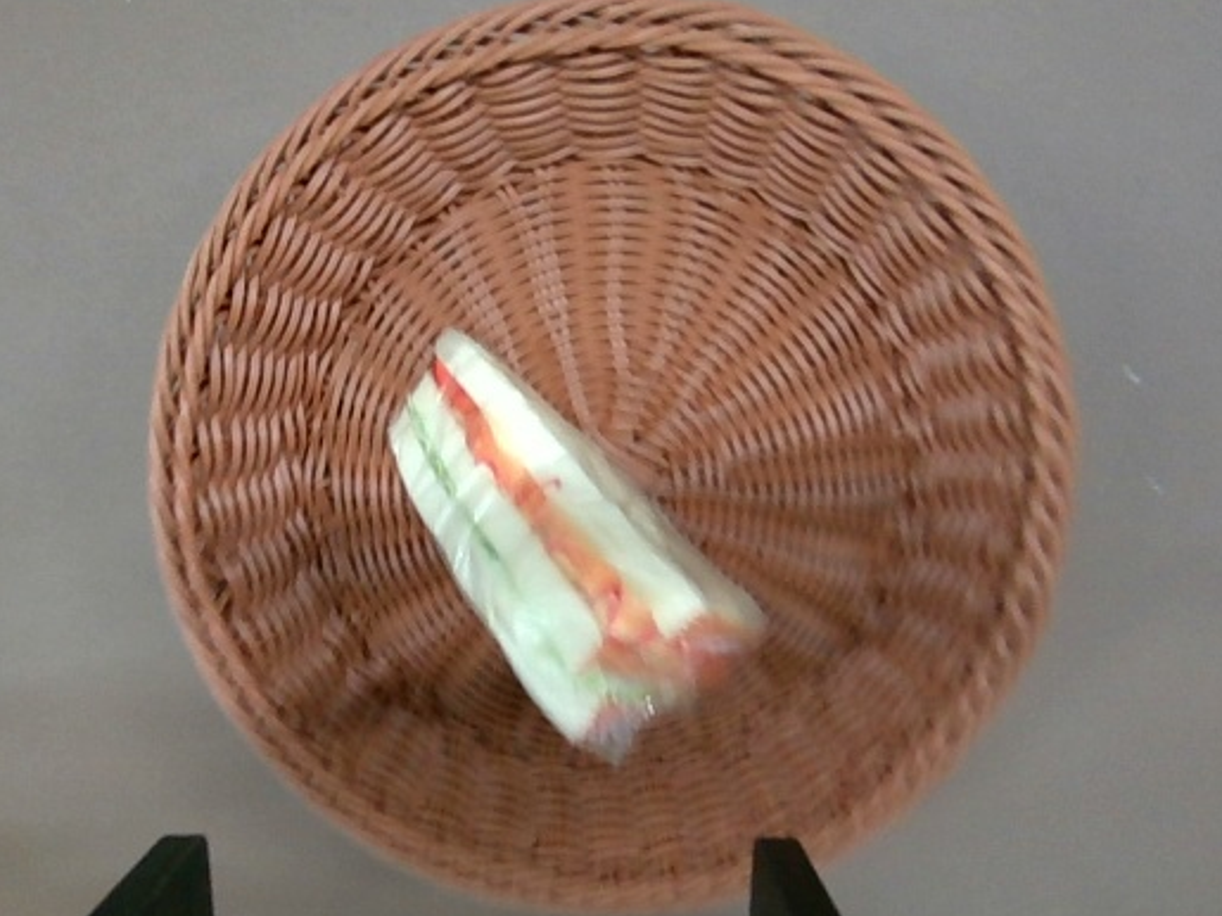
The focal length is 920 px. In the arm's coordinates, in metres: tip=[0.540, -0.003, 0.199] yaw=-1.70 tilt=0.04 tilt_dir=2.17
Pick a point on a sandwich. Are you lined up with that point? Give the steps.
Sandwich: pixel (563, 558)
Spot straight below the gripper: (518, 696)
Error right in the picture ≈ 0.011 m
Error up in the picture ≈ 0.036 m
Picture right, in the arm's axes = (cos(yaw), sin(yaw)) = (cos(-1.70), sin(-1.70)) = (-0.129, -0.992)
Picture up, in the arm's axes = (-sin(yaw), cos(yaw)) = (0.992, -0.129)
Move = error right × picture right + error up × picture up = 0.011 × (-0.129, -0.992) + 0.036 × (0.992, -0.129) = (0.034, -0.016) m
New position = tip + move = (0.540, -0.003) + (0.034, -0.016) = (0.574, -0.019) m
Distance to move = √(0.034² + (-0.016)²) = 0.038 m
Lined up (within 0.02 m)? 0.038 ≥ 0.02, so no
